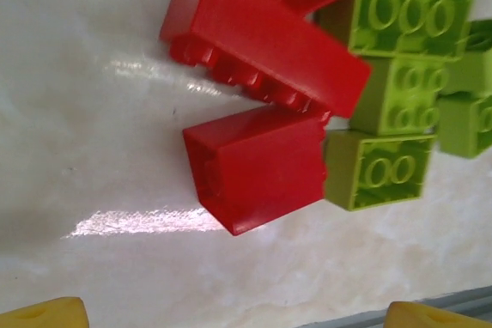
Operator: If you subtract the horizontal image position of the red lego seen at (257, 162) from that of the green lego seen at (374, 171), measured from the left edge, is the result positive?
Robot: yes
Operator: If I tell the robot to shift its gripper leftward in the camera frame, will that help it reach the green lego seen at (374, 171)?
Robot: no
